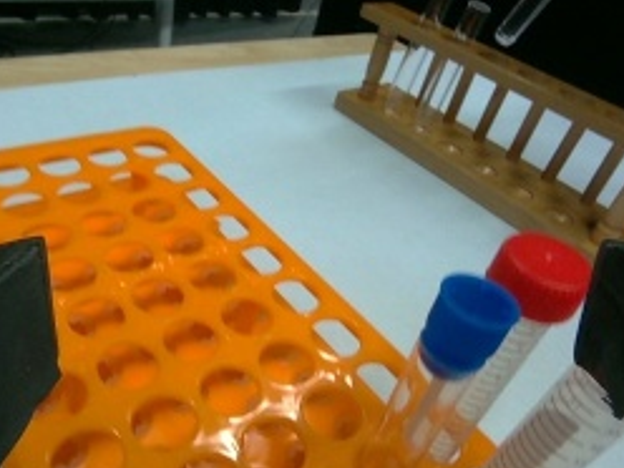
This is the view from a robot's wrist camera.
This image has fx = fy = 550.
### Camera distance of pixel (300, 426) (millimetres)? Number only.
159

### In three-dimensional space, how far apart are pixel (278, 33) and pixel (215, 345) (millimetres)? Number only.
2496

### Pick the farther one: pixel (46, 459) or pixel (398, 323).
pixel (398, 323)

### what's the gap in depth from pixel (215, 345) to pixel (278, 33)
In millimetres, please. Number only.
2307

